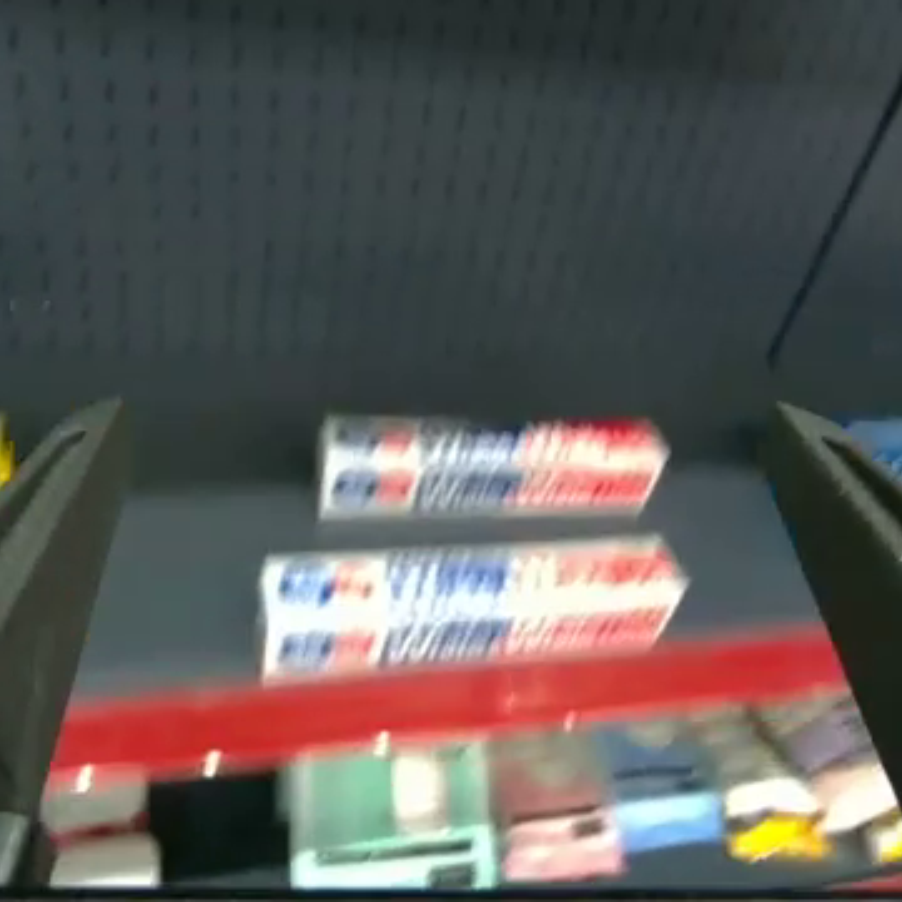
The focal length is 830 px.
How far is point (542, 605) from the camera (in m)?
0.392
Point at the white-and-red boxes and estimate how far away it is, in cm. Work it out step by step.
Location: (472, 605)
Endpoints: (259, 619), (686, 582)
Size in the image = √((686 − 259)² + (619 − 582)²) = 429 px
Real size ≈ 21.2 cm
Depth = focal length × real size ÷ size in the image = 830 × 21.2 ÷ 429 = 41.0 cm
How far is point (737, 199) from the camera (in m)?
0.635
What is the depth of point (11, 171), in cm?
50.7
